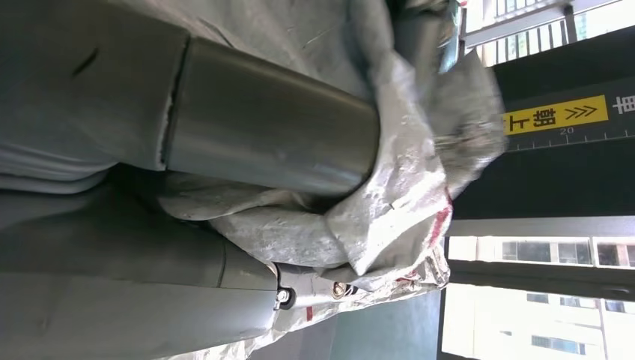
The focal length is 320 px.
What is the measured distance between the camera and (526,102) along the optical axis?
0.22 metres

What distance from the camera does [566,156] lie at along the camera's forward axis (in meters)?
0.19

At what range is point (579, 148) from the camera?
18.5 centimetres

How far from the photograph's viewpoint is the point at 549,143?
196 mm

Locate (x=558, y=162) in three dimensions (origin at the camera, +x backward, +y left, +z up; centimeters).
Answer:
(-18.9, -14.3, 1.3)

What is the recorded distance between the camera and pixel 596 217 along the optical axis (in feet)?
0.54

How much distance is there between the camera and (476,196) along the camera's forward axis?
20.8 cm

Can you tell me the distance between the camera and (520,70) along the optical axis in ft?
0.75

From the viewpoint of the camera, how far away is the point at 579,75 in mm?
204

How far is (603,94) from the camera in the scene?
191 mm
